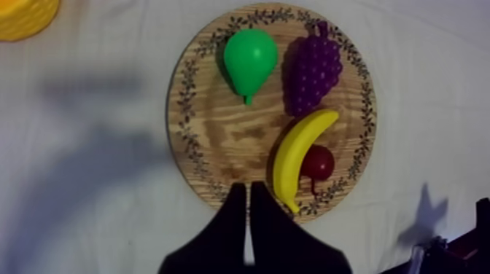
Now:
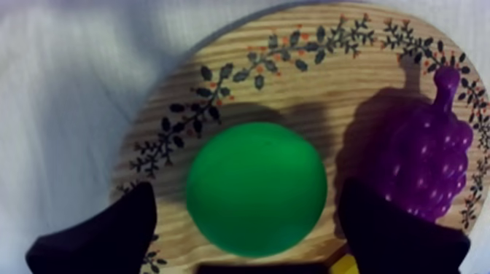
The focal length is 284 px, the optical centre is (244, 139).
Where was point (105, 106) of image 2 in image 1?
[185, 28]
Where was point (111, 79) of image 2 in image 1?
[191, 18]
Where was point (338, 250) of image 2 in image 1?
[289, 123]
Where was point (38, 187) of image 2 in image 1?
[128, 64]
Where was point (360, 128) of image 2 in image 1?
[291, 53]
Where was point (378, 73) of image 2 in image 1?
[296, 30]
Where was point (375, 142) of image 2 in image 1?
[297, 53]
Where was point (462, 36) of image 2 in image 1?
[340, 24]
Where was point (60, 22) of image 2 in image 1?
out of view
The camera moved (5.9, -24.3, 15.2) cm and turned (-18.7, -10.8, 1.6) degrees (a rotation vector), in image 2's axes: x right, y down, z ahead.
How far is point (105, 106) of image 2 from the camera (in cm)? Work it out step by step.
In image 1: (185, 28)
Lens distortion: too large to triangulate
Depth ≈ 15.3 cm
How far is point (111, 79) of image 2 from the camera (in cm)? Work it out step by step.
In image 1: (191, 18)
Lens distortion: too large to triangulate
Depth ≈ 14.8 cm
